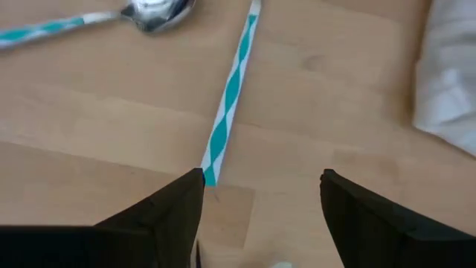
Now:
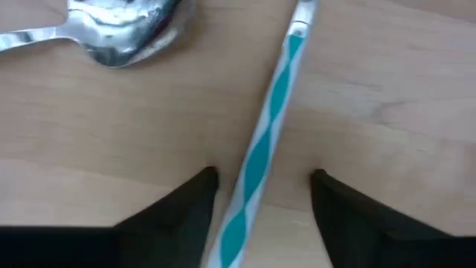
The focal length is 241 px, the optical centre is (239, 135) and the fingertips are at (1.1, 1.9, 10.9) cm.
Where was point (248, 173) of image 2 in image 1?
[227, 93]
